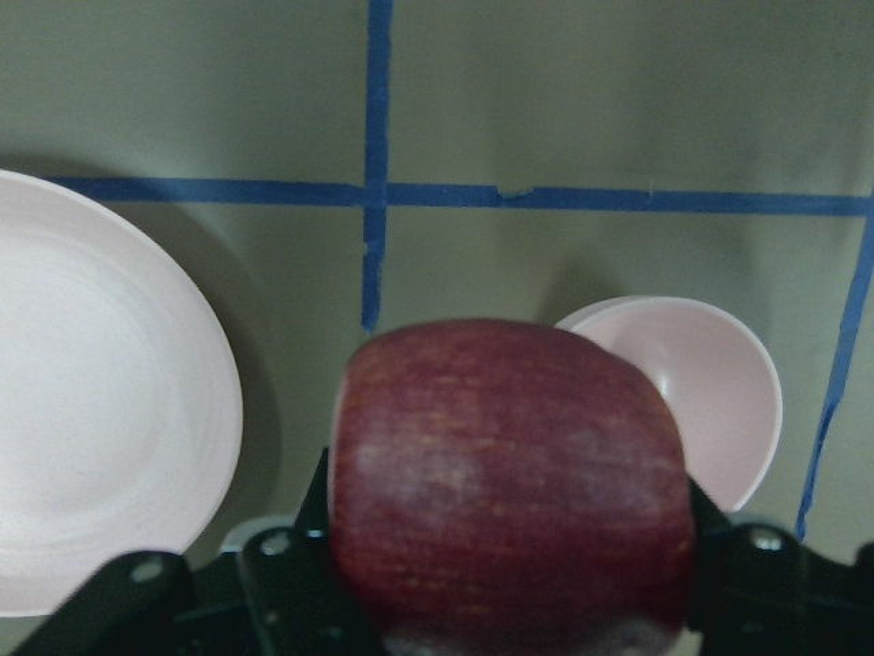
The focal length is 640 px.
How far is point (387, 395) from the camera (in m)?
0.120
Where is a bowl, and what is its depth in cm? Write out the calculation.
Pixel: (708, 365)
Opposite edges: (626, 297), (771, 459)
Apparent span = sqrt((771 - 626)**2 + (459 - 297)**2) = 217 px
Real span ~ 10.2 cm
Depth = focal length * real span / apparent span = 640 * 10.2 / 217 = 30.1 cm
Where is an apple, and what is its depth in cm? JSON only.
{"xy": [511, 515], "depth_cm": 10.7}
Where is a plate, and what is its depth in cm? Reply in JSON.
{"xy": [123, 399], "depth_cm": 28.9}
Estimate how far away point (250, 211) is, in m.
0.279
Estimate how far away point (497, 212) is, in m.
0.293
